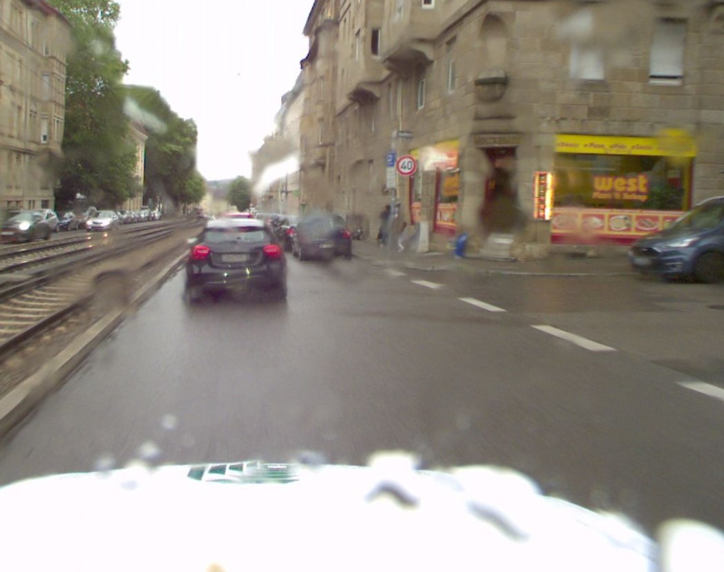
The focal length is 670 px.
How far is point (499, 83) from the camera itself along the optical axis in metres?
18.8

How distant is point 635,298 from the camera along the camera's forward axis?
12.4 metres

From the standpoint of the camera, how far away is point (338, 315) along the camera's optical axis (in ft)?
32.8

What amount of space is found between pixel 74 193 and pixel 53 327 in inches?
2678

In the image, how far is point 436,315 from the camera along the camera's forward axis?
1002 centimetres

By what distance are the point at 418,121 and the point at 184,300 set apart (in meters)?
16.2

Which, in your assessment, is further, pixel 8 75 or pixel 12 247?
pixel 8 75

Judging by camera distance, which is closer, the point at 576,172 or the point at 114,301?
the point at 114,301

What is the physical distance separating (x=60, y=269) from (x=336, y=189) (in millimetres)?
29057

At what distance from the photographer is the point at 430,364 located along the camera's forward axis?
22.9 ft

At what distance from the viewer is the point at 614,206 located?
69.9 ft

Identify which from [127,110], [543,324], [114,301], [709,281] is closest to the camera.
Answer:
[543,324]

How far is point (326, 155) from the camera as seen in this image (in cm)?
4995

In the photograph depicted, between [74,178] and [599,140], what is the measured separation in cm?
5058

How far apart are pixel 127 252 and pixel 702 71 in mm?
18290

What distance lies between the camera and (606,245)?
65.6 feet

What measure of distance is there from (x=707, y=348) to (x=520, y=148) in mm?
12049

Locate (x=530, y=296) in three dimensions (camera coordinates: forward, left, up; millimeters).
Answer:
(12615, -2794, -114)

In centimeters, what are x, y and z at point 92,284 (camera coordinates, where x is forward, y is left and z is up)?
(1339, 570, 0)

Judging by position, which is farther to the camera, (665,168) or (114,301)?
(665,168)

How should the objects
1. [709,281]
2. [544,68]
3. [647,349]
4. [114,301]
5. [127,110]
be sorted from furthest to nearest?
[127,110] > [544,68] > [709,281] > [114,301] > [647,349]

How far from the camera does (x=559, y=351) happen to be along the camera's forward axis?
768 centimetres

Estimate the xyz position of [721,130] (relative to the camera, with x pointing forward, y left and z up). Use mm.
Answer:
(20133, -9483, 4295)
